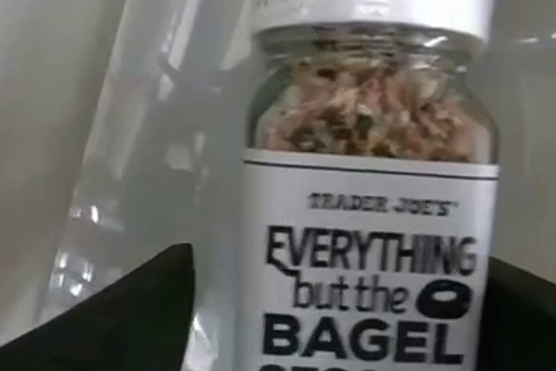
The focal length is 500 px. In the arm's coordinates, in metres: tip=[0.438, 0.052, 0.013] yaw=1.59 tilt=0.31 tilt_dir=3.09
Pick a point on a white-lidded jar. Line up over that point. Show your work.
White-lidded jar: pixel (369, 160)
Going straight down, the gripper lands at: (320, 264)
Error right in the image ≈ 0.004 m
Error up in the image ≈ 0.023 m
Image right, in the arm's axes = (cos(yaw), sin(yaw)) = (cos(1.59), sin(1.59)) = (-0.019, 1.000)
Image up, in the arm's axes = (-sin(yaw), cos(yaw)) = (-1.000, -0.019)
Move = error right × image right + error up × image up = 0.004 × (-0.019, 1.000) + 0.023 × (-1.000, -0.019) = (-0.023, 0.004) m
New position = tip + move = (0.438, 0.052) + (-0.023, 0.004) = (0.415, 0.056) m
Length of the move = √((-0.023)² + 0.004²) = 0.023 m
Lined up before moving (within 0.02 m)? 0.023 ≥ 0.02, so no
